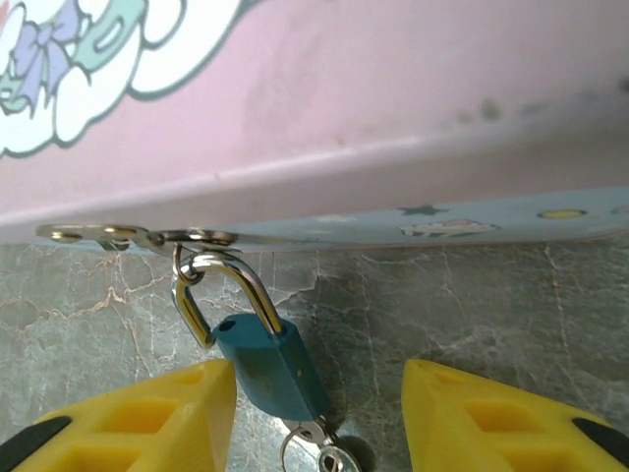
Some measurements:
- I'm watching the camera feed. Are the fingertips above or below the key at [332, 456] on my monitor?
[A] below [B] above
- B
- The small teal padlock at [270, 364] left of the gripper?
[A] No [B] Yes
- B
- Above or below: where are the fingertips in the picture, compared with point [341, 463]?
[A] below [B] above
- B
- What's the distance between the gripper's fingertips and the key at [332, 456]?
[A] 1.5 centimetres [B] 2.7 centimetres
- B
